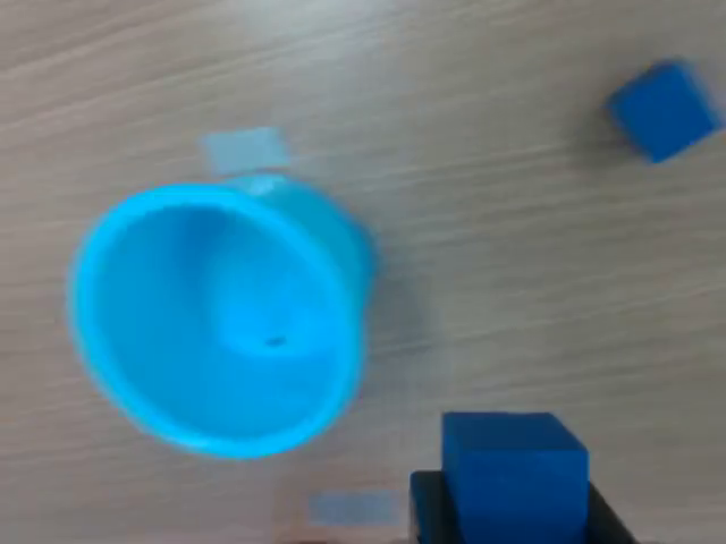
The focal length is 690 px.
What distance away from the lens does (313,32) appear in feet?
0.87

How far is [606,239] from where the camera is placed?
0.888ft

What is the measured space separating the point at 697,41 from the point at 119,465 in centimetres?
31.8

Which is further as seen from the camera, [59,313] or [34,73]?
[59,313]

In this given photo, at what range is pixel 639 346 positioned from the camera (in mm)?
282

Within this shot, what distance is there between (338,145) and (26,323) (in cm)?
17.9

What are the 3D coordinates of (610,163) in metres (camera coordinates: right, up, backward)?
(0.093, 0.041, -0.261)

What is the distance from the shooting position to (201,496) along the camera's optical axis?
352mm

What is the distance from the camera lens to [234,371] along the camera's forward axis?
291mm

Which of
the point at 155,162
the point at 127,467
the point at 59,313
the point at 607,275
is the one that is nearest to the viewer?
the point at 607,275

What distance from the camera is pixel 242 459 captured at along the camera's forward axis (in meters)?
0.34

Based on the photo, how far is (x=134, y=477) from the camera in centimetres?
35.6

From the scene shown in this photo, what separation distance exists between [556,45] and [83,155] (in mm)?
199

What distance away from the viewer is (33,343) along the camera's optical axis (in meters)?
0.34

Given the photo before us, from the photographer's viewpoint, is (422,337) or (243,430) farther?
(422,337)

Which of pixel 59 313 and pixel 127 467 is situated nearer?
pixel 59 313

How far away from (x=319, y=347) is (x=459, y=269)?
2.69 inches

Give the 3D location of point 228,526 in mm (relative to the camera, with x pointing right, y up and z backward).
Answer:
(-68, -128, -355)

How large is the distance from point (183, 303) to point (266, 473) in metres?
0.10

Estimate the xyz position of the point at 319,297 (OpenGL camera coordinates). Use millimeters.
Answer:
(-18, -10, -294)

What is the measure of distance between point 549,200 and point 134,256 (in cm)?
15.7

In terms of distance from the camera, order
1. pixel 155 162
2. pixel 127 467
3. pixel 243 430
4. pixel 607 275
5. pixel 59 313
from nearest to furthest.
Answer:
1. pixel 243 430
2. pixel 607 275
3. pixel 155 162
4. pixel 59 313
5. pixel 127 467

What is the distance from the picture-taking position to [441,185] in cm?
27.6
